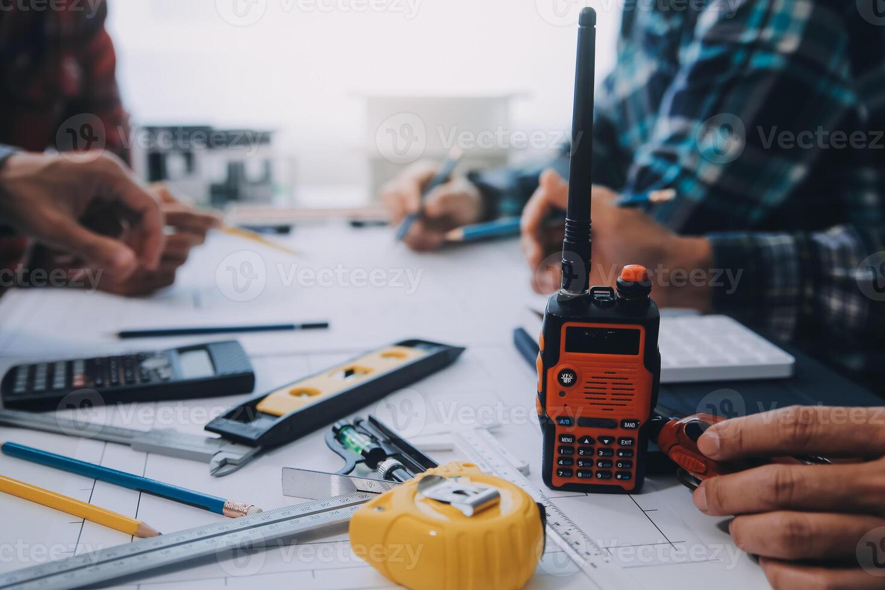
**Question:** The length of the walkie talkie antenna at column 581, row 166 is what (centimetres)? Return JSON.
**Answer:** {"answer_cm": 16}

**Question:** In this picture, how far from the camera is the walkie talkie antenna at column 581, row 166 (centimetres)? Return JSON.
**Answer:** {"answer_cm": 56}

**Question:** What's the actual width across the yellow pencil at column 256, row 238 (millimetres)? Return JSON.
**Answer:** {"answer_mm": 8}

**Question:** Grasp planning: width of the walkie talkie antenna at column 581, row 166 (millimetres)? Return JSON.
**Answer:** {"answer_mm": 14}

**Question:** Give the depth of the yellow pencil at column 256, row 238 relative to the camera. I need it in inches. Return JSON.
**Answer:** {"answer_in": 40}

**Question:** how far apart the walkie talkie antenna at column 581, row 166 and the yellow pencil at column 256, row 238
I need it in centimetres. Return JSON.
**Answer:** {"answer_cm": 53}

